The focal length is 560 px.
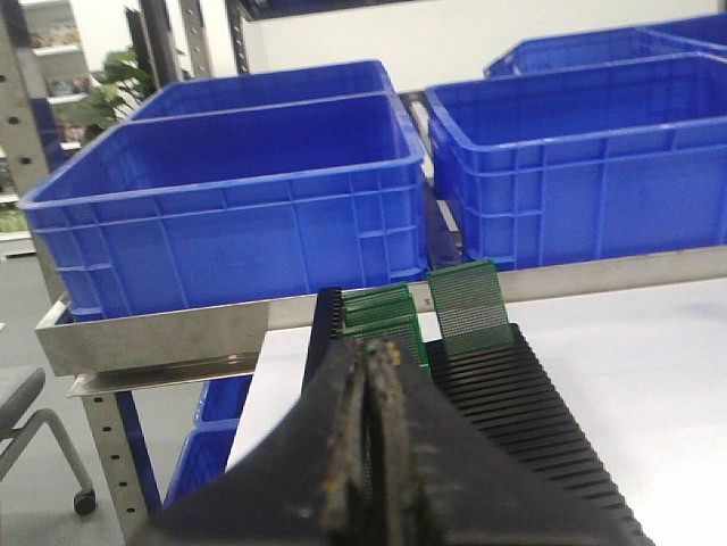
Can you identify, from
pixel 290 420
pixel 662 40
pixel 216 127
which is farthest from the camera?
pixel 662 40

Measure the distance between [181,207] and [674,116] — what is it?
74.4 cm

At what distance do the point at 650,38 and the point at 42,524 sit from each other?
177.4 centimetres

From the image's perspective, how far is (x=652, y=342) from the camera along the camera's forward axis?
20.35 inches

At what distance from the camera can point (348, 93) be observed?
1.122 m

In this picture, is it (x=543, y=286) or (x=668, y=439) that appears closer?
(x=668, y=439)

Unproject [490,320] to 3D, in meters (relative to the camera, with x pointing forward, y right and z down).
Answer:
(0.480, 0.108, 0.062)

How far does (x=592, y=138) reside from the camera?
1.849ft

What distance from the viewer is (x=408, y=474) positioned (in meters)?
0.074

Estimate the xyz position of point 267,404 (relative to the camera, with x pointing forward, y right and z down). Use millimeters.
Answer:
(492, -85, 138)

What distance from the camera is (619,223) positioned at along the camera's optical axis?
613 millimetres

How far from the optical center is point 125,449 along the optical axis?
823mm

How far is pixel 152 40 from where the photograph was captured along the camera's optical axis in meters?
1.245

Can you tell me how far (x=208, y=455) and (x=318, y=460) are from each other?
104.0 centimetres

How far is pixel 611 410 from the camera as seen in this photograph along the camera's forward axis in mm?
436

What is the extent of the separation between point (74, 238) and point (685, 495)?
0.574 metres

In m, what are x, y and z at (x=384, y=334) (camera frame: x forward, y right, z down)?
(0.412, 0.015, 0.065)

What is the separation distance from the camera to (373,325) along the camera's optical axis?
1.398 ft

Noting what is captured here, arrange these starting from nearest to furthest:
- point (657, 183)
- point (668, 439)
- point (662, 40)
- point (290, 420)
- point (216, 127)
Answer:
point (290, 420)
point (668, 439)
point (657, 183)
point (216, 127)
point (662, 40)

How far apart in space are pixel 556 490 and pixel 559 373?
1.505ft

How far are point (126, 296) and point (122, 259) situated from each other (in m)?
0.045

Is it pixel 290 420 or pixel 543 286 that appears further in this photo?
pixel 543 286

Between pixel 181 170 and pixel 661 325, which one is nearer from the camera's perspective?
pixel 661 325
